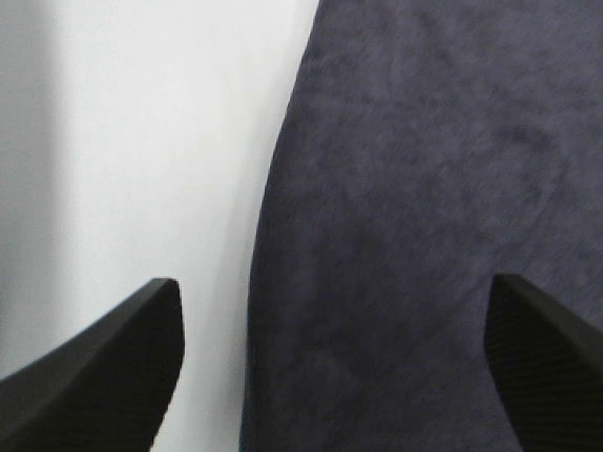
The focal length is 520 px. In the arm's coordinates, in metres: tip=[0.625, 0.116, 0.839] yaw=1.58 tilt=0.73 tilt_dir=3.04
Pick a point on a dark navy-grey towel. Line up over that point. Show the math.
Dark navy-grey towel: pixel (477, 131)
Where the gripper would land: (301, 341)
Gap right in the image ~ 0.096 m
Gap up in the image ~ 0.115 m
Image right, in the arm's axes = (cos(yaw), sin(yaw)) = (cos(1.58), sin(1.58)) = (-0.009, 1.000)
Image up, in the arm's axes = (-sin(yaw), cos(yaw)) = (-1.000, -0.009)
Move = gap right * image right + gap up * image up = 0.096 * (-0.009, 1.000) + 0.115 * (-1.000, -0.009) = (-0.116, 0.095) m
New position = tip + move = (0.625, 0.116) + (-0.116, 0.095) = (0.509, 0.211) m
Length of the move = sqrt((-0.116)**2 + 0.095**2) = 0.150 m
Lined up already (within 0.02 m)? 0.150 >= 0.02, so no
